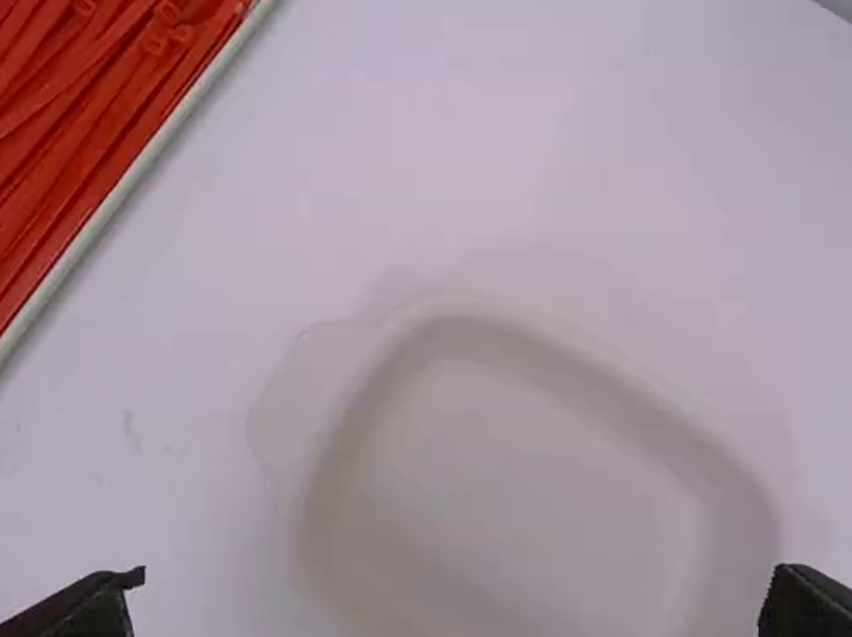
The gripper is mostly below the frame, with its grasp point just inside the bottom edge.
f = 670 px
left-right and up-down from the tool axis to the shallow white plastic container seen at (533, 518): right by 3.5 centimetres / down by 11.2 centimetres
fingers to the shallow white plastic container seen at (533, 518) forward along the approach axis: 15.8 centimetres
